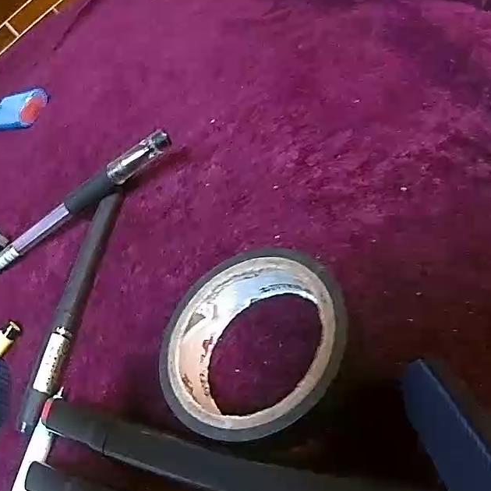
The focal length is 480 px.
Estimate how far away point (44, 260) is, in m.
0.25
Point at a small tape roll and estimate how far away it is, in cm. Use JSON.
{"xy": [259, 275], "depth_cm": 14.7}
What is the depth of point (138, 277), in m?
0.20
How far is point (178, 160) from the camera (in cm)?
23.3
